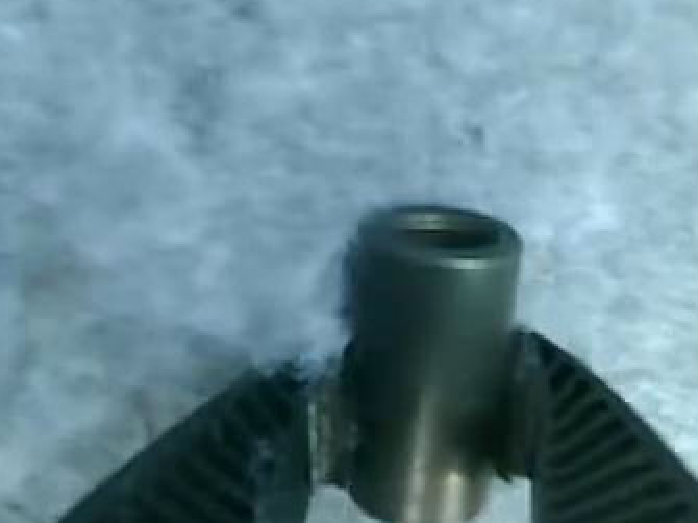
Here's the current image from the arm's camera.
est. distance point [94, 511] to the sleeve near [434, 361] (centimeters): 4.0
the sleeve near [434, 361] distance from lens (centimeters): 11.1
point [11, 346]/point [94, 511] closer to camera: point [94, 511]
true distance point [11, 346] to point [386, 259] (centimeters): 4.8
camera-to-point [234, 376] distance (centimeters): 12.4
